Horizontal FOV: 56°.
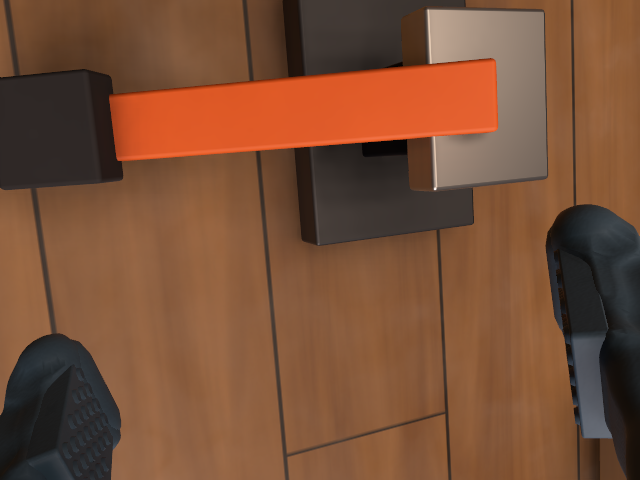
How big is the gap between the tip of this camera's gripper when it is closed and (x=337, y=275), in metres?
0.21

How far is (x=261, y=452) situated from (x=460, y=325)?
14.5 centimetres

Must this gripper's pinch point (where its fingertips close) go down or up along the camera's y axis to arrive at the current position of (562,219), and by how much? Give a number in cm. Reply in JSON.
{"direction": "up", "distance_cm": 2.3}

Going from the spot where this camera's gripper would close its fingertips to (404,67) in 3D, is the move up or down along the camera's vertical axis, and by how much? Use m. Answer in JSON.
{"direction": "up", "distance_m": 0.086}

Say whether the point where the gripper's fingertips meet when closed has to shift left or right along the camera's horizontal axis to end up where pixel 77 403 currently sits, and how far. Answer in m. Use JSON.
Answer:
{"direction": "left", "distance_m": 0.048}

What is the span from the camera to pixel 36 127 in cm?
23.8

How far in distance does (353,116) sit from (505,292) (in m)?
0.20

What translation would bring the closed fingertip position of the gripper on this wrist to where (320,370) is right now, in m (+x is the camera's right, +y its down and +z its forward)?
(0.001, 0.056, 0.210)

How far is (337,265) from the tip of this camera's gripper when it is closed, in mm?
208

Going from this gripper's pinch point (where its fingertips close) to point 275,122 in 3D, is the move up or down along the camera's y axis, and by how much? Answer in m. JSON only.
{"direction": "up", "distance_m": 0.067}

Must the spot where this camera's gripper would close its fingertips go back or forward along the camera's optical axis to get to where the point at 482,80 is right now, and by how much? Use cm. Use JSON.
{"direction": "forward", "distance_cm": 9.4}

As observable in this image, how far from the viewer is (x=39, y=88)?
0.24m

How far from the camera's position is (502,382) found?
39.7 centimetres

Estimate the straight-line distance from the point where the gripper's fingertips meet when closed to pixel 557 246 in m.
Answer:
0.05

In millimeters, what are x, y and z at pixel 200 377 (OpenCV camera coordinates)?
(-64, 73, 318)

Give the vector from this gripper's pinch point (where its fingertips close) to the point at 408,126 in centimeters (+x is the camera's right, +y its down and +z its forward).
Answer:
(3.5, -6.4, 10.1)

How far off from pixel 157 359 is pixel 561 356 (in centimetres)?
27.5

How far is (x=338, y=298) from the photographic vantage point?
34.4 cm

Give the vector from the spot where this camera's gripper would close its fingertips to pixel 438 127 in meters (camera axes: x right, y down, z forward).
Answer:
(0.047, -0.063, 0.099)

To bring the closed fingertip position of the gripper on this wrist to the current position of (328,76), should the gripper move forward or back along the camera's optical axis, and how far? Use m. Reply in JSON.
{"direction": "forward", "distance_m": 0.102}
